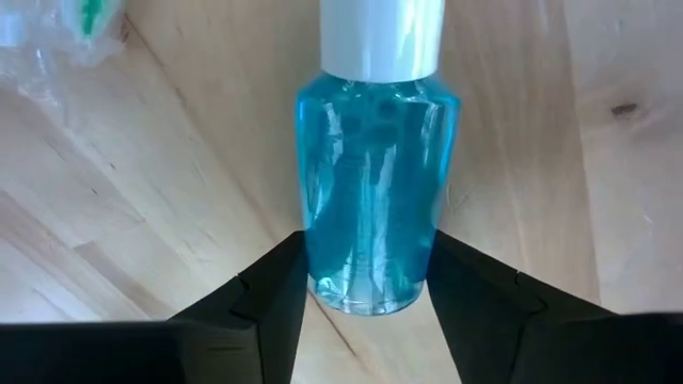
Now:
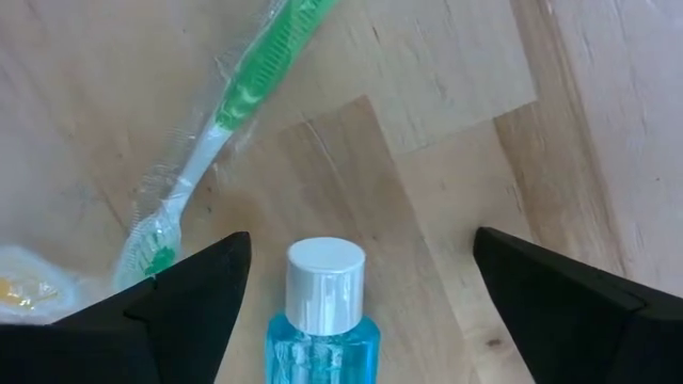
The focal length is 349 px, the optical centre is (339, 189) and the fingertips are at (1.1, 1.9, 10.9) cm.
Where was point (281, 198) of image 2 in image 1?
out of view
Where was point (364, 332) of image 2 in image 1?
[441, 89]
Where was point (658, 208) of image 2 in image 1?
out of view
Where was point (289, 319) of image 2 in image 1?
[329, 71]
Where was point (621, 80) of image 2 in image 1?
out of view
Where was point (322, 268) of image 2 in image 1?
out of view
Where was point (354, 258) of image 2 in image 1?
out of view
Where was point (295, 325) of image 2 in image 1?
[338, 75]
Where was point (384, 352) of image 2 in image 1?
[459, 130]
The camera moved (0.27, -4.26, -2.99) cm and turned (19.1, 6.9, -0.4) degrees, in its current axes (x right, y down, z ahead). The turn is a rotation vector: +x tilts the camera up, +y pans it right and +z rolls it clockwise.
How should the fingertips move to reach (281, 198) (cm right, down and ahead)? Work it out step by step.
Same point in image 1: out of view, so can't triangulate
Estimated depth ≈ 10.7 cm
Right of the camera = (x - centre x) * depth / focal length = (281 - 339) * 10.7 / 349 = -1.8 cm
Down from the camera = (y - centre y) * depth / focal length = (198 - 189) * 10.7 / 349 = 0.3 cm
From the fingertips = (right, down, depth) - fingertips = (-1.8, 0.3, 10.7) - (1.1, 1.9, 10.9) = (-2.9, -1.6, -0.2) cm
Between the fingers? maybe
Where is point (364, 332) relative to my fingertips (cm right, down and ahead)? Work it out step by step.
Same point in image 1: (441, 89)
Lens distortion: small
Without the rotation = (441, 89) rotated by (-19.1, -6.9, 0.4) degrees = (394, 210)
Disparity in y = 210 - 332 = -122 px
Pixels from centre = 210 - 189 = 21 px
Depth = (focal length * move down - pixels from centre * move ahead) / disparity = (349 * (-4.26) - 21 * (-2.99)) / (-122) = (-1486.74 - (-62.79)) / (-122) = -1423.95 / (-122) = 11.7 cm
Right of the camera = (x - centre x) * depth / focal length = (364 - 339) * 11.7 / 349 = 0.8 cm
Down from the camera = (y - centre y) * depth / focal length = (332 - 189) * 11.7 / 349 = 4.8 cm
From the fingertips = (right, down, depth) - fingertips = (0.8, 4.8, 11.7) - (1.1, 1.9, 10.9) = (-0.3, 2.9, 0.8) cm
Between the fingers? no
